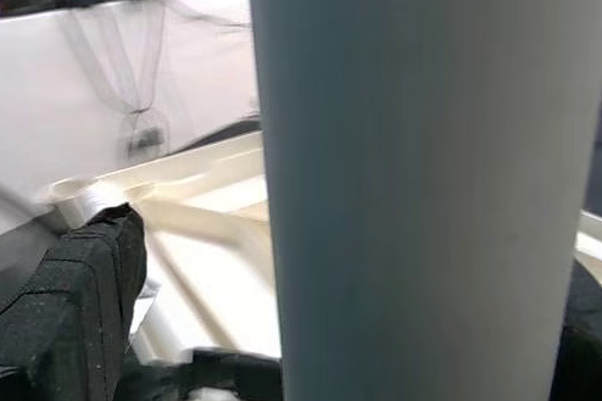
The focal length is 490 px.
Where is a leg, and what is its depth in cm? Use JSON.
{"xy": [433, 166], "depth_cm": 4.6}
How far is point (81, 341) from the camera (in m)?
0.069
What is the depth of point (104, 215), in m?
0.105
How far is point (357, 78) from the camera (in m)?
0.045
